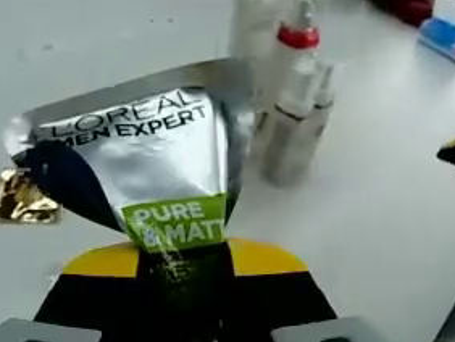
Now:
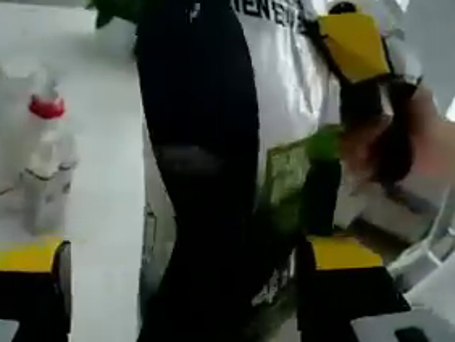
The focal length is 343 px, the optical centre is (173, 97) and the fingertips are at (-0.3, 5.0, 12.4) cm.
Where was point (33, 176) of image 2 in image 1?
[284, 115]
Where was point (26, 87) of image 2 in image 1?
[273, 13]
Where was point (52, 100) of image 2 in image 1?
[304, 29]
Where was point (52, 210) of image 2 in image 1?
[301, 156]
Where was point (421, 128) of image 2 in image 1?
out of view
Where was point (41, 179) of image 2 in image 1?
[294, 119]
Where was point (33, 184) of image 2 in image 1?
[284, 125]
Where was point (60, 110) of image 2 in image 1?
[314, 40]
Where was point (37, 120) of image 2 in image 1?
[288, 50]
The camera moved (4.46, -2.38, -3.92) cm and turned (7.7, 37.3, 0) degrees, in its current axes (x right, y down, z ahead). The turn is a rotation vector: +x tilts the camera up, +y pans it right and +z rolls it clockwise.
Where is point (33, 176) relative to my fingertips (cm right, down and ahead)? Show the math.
Same point in image 1: (284, 115)
Lens distortion: too large to triangulate
Estimated depth ~ 30.4 cm
Right of the camera ~ -13.6 cm
Down from the camera ~ 7.6 cm
Offset = (right, down, depth) - fingertips = (-13.6, 7.6, 30.4) - (-0.3, 5.0, 12.4) = (-13.3, 2.6, 18.0) cm
If I closed now, would that point be between the fingertips? no
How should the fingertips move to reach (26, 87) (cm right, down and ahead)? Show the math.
Same point in image 1: (273, 13)
Lens distortion: too large to triangulate
Estimated depth ~ 30.1 cm
Right of the camera ~ -13.9 cm
Down from the camera ~ -0.9 cm
Offset = (right, down, depth) - fingertips = (-13.9, -0.9, 30.1) - (-0.3, 5.0, 12.4) = (-13.6, -5.9, 17.7) cm
If I closed now, would that point be between the fingertips? no
